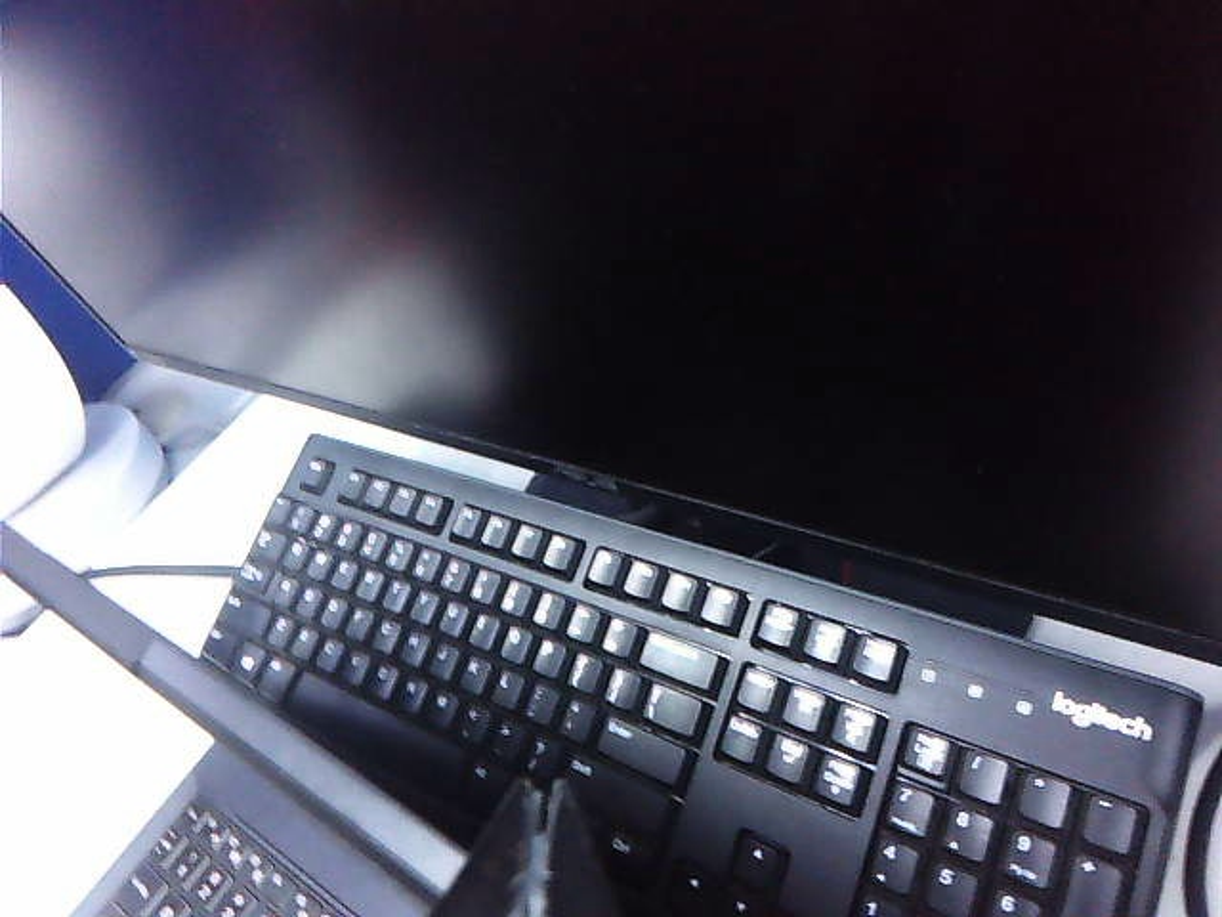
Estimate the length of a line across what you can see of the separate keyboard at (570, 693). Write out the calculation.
True size ≈ 44.6 cm
Opposite edges: (231, 592), (1162, 870)
Size in pixels = √((1162 − 231)² + (870 − 592)²) = 972 px
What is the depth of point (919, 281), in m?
0.171
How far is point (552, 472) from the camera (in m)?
0.335
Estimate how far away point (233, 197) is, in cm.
28.1
